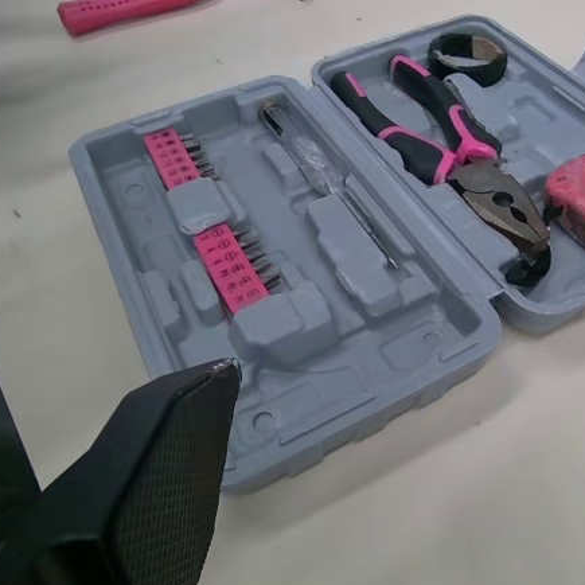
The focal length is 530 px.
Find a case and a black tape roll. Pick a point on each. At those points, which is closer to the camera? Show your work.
Case: at (354, 343), depth ≈ 20.1 cm
Black tape roll: at (476, 57), depth ≈ 31.6 cm
Comparison: 20.1 < 31.6
Closer: case
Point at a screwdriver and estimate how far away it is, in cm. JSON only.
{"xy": [320, 174], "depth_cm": 25.1}
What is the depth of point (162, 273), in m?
0.219
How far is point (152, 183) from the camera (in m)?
0.252
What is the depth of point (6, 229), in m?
0.252
